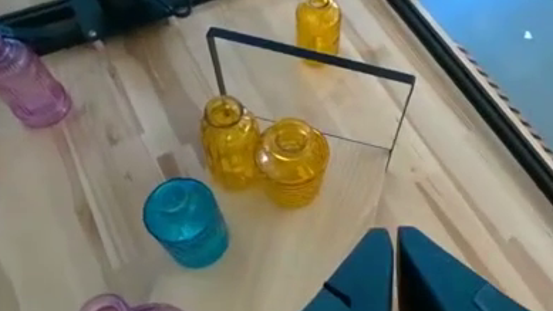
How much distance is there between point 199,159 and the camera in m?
0.592

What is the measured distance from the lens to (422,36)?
663mm

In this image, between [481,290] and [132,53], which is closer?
[481,290]

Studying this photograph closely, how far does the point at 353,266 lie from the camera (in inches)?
3.13

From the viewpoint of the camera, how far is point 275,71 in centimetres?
65.5

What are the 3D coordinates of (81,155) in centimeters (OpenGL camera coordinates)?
(-23.4, -0.1, -60.5)

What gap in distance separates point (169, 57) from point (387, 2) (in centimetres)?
33.8

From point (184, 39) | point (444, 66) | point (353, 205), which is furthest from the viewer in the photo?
point (184, 39)

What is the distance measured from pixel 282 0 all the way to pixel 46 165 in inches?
15.67

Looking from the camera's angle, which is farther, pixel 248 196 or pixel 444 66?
pixel 444 66

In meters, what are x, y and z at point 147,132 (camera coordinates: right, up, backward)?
(-0.160, 0.028, -0.616)

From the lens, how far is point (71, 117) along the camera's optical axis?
63.4 cm

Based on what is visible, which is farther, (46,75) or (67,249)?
(46,75)

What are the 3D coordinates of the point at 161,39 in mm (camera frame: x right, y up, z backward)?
(-160, 165, -692)

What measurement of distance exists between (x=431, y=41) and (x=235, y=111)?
362 millimetres

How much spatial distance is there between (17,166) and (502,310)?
637mm

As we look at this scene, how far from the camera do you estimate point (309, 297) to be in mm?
458

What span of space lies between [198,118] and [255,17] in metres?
0.191

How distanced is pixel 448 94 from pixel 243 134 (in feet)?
1.074

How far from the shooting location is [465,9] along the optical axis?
186.2 cm

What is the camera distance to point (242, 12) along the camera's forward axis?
713 millimetres

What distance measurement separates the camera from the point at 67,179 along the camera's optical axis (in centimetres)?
58.9

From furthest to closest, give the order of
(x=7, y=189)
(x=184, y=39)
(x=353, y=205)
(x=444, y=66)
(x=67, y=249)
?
(x=184, y=39), (x=444, y=66), (x=7, y=189), (x=67, y=249), (x=353, y=205)
